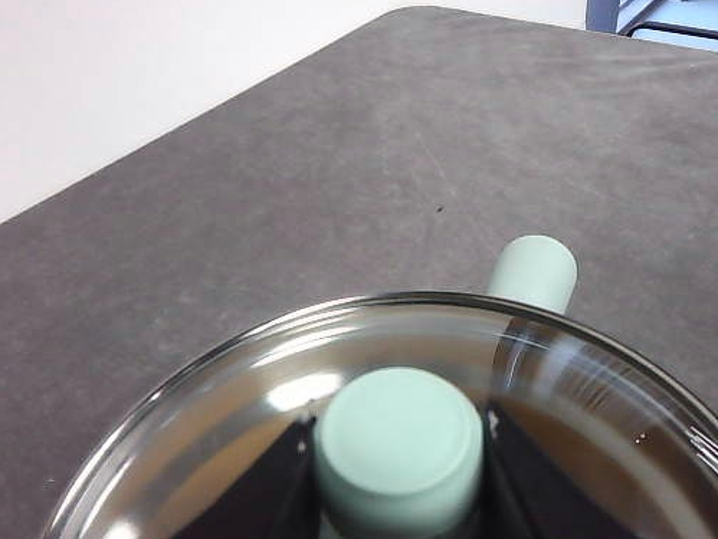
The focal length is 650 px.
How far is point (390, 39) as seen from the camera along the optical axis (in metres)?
0.751

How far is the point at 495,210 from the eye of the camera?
0.481 meters

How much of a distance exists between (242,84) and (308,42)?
0.102 meters

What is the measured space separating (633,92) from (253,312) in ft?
1.358

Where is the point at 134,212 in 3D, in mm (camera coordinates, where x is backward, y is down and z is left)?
(-525, -45, 175)

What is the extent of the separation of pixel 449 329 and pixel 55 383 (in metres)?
0.304

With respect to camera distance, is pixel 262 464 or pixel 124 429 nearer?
pixel 262 464

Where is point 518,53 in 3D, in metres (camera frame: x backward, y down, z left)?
(-0.687, -0.229, -0.169)

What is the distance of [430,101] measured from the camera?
62.3 cm

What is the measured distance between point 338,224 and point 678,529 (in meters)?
0.372

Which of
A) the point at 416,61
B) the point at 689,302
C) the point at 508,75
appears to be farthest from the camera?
the point at 416,61

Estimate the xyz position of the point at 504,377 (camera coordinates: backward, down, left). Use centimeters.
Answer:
(-16.1, 2.7, -3.6)

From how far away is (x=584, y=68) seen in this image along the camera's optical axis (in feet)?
2.113

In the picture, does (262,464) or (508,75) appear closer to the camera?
(262,464)

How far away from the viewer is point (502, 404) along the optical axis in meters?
0.159

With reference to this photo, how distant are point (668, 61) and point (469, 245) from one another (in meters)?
0.351

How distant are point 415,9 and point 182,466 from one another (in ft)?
2.507

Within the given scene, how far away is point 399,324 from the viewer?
0.571 ft

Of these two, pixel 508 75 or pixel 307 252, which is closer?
pixel 307 252

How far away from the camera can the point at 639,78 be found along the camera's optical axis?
0.616m

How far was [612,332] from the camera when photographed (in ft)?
1.229

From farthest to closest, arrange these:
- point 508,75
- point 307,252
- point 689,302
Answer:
point 508,75, point 307,252, point 689,302

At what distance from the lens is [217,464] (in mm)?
160
